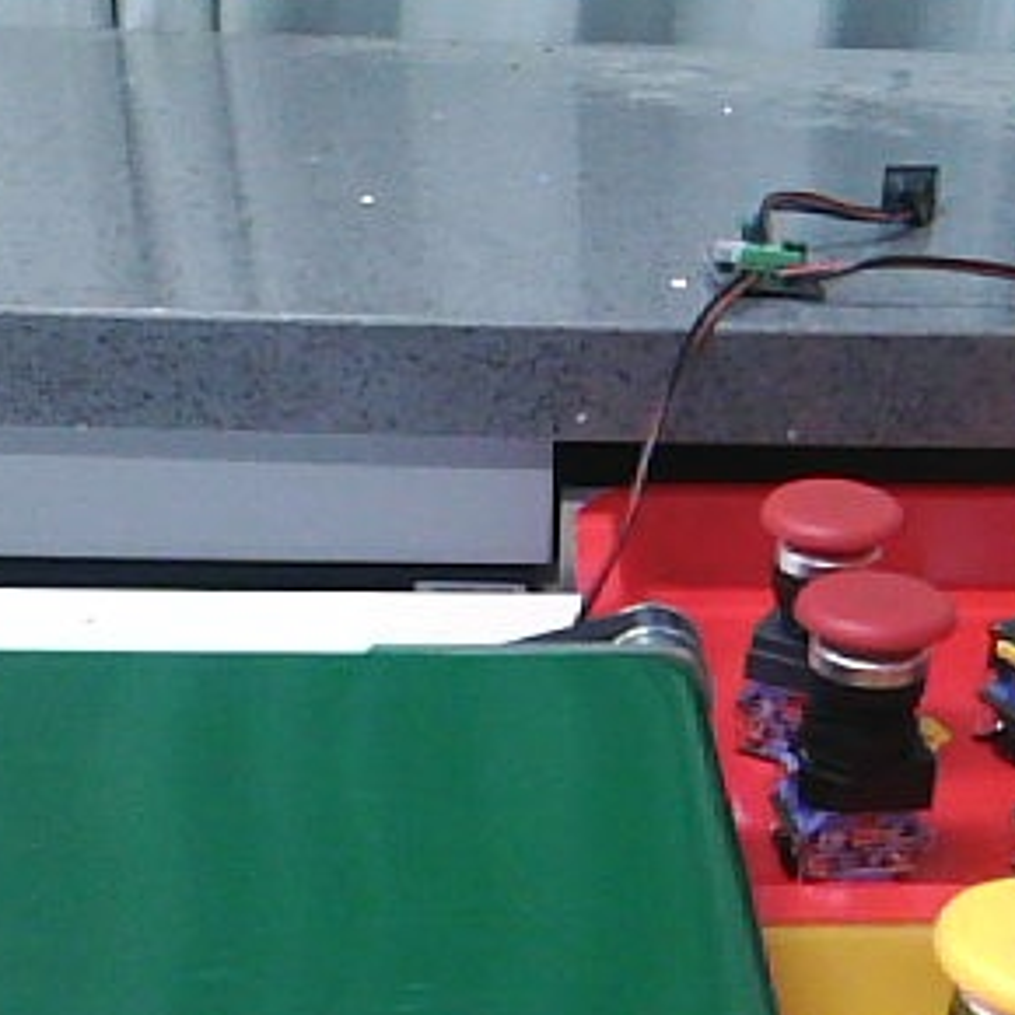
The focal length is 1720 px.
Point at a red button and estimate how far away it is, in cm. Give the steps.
Location: (869, 614)
Opposite edges: (796, 614), (953, 614)
Size in the image = 953 - 796 = 157 px
Actual size ≈ 3.7 cm
Distance from the camera = focal length × actual size / size in the image = 1720 × 3.7 / 157 = 40.5 cm
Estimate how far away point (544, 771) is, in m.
0.35
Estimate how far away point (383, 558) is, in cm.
59.6
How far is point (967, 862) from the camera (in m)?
0.45
